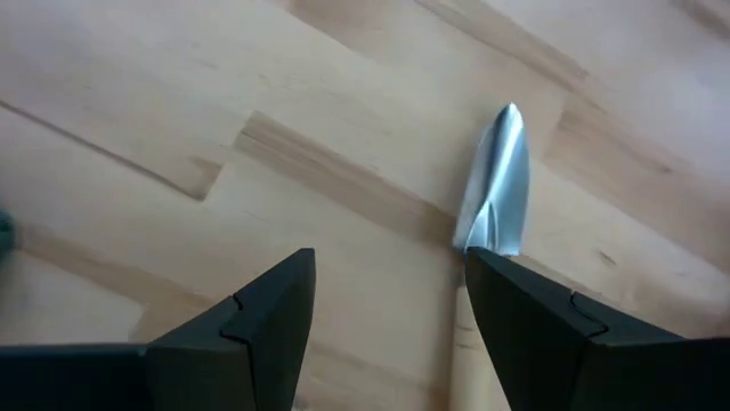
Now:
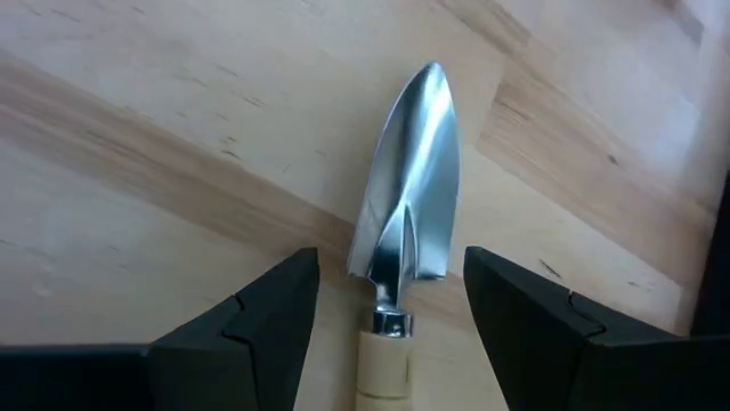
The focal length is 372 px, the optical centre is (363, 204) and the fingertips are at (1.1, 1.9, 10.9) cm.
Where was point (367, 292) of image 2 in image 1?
[462, 263]
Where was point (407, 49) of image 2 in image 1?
[488, 90]
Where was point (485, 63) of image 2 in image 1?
[549, 97]
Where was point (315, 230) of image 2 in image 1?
[427, 218]
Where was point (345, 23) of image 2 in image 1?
[443, 75]
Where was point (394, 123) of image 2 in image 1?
[480, 146]
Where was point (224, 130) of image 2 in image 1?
[370, 152]
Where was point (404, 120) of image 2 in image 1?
[488, 144]
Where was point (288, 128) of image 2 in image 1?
[408, 149]
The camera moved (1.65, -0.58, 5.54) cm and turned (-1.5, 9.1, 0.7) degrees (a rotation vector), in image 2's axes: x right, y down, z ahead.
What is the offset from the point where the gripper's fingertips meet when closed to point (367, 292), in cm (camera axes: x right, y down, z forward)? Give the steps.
In image 1: (462, 263)
Lens distortion: small
With the camera's turn undone = (462, 263) rotated by (1.5, -9.1, -0.7) degrees = (401, 251)
Disparity in y = 251 - 292 = -41 px
Pixels from centre = 251 - 204 = 47 px
Depth = (focal length * move down - pixels from centre * move ahead) / disparity = (372 * (-0.58) - 47 * 5.54) / (-41) = (-215.76 - 260.38) / (-41) = -476.14 / (-41) = 11.6 cm
Right of the camera = (x - centre x) * depth / focal length = (367 - 363) * 11.6 / 372 = 0.1 cm
Down from the camera = (y - centre y) * depth / focal length = (292 - 204) * 11.6 / 372 = 2.7 cm
Offset = (right, down, depth) - fingertips = (0.1, 2.7, 11.6) - (1.1, 1.9, 10.9) = (-1.0, 0.8, 0.7) cm
Between the fingers? maybe
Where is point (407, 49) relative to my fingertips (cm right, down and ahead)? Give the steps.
In image 1: (488, 90)
Lens distortion: small
With the camera's turn undone = (488, 90) rotated by (1.5, -9.1, -0.7) degrees = (424, 83)
Disparity in y = 83 - 49 = 34 px
Pixels from centre = 83 - 204 = -121 px
Depth = (focal length * move down - pixels from centre * move ahead) / disparity = (372 * (-0.58) - (-121) * 5.54) / 34 = (-215.76 - (-670.34)) / 34 = 454.58 / 34 = 13.4 cm
Right of the camera = (x - centre x) * depth / focal length = (407 - 363) * 13.4 / 372 = 1.6 cm
Down from the camera = (y - centre y) * depth / focal length = (49 - 204) * 13.4 / 372 = -5.6 cm
Offset = (right, down, depth) - fingertips = (1.6, -5.6, 13.4) - (1.1, 1.9, 10.9) = (0.5, -7.5, 2.5) cm
Between the fingers? no
